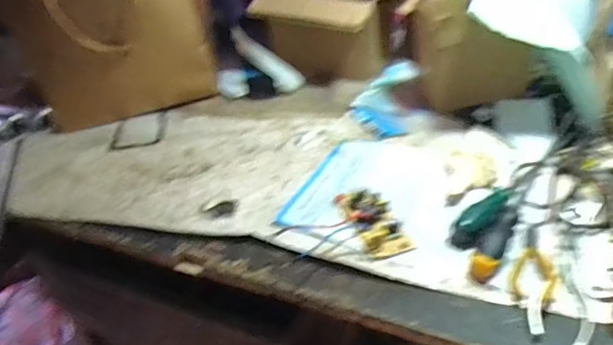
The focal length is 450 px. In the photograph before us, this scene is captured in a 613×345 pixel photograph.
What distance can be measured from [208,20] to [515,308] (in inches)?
27.58

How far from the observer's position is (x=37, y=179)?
590 mm

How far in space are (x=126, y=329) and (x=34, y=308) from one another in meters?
0.642

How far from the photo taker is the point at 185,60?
93.1cm

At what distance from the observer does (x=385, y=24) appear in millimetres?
751

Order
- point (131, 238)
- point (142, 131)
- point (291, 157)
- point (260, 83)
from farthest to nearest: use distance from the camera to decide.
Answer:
point (260, 83) → point (142, 131) → point (291, 157) → point (131, 238)

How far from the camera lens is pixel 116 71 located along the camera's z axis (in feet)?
2.411

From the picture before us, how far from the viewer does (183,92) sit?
1011mm

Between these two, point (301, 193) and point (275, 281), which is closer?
point (275, 281)

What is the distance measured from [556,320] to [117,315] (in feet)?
1.686

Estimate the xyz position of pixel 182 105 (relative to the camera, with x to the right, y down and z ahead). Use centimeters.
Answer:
(-21.3, -11.5, 77.1)

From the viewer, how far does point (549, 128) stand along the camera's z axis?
0.603m

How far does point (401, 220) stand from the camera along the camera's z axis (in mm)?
495

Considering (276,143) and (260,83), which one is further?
(260,83)

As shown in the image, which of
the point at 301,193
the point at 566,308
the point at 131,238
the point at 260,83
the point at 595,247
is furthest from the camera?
the point at 260,83

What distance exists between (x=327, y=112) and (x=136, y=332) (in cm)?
43.2

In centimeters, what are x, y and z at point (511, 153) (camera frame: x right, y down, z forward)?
(25.8, -2.4, 56.6)

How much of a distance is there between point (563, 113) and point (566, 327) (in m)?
0.366

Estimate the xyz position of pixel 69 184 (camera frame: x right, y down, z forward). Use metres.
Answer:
(-0.320, 0.016, 0.609)

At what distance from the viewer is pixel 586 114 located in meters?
0.624

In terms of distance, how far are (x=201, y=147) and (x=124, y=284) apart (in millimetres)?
214

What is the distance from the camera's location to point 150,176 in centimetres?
59.6

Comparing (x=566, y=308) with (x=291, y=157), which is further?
(x=291, y=157)
